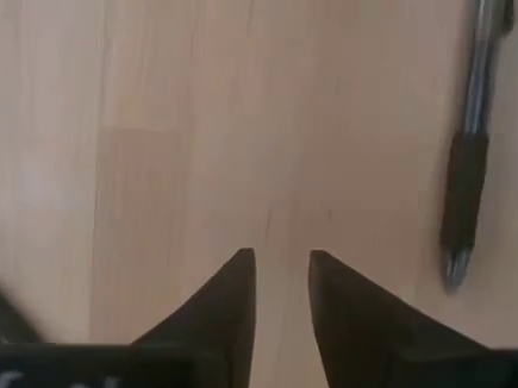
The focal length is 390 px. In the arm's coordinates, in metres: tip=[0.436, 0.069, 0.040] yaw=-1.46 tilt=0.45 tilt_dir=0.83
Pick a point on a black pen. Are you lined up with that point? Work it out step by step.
Black pen: at (456, 230)
Going straight down, the gripper lands at: (306, 258)
Gap right in the picture ~ 0.053 m
Gap up in the picture ~ 0.012 m
Picture right, in the arm's axes = (cos(yaw), sin(yaw)) = (cos(-1.46), sin(-1.46)) = (0.111, -0.994)
Picture up, in the arm's axes = (-sin(yaw), cos(yaw)) = (0.994, 0.111)
Move = gap right * picture right + gap up * picture up = 0.053 * (0.111, -0.994) + 0.012 * (0.994, 0.111) = (0.018, -0.051) m
Goal = tip + move = (0.436, 0.069) + (0.018, -0.051) = (0.454, 0.018) m
Distance to move = sqrt(0.018**2 + (-0.051)**2) = 0.054 m
Lined up (within 0.02 m)? 0.054 >= 0.02, so no
